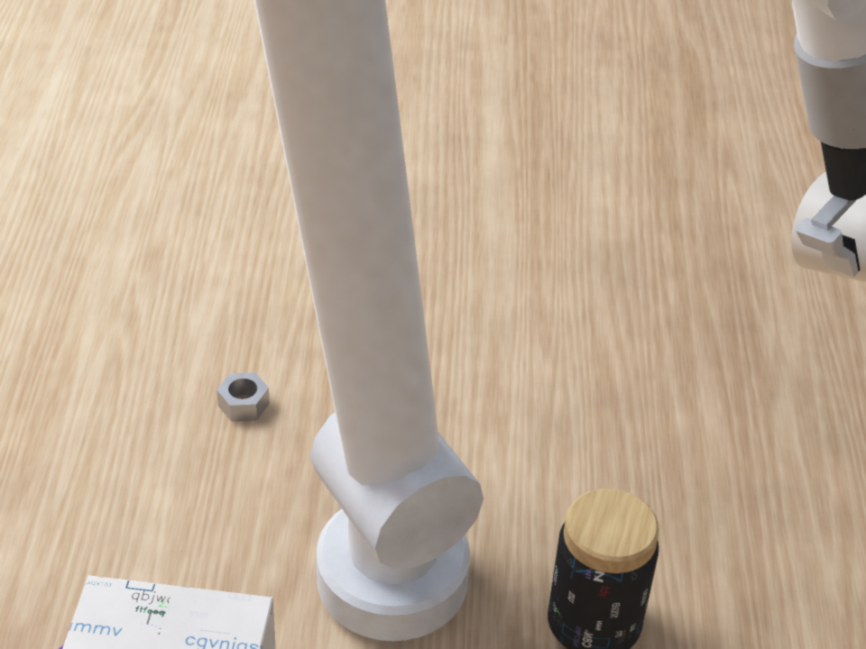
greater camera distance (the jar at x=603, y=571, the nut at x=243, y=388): the nut
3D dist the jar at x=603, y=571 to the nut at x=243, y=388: 33.4 centimeters
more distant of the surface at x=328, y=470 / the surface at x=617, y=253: the surface at x=617, y=253
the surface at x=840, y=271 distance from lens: 105.3 centimeters
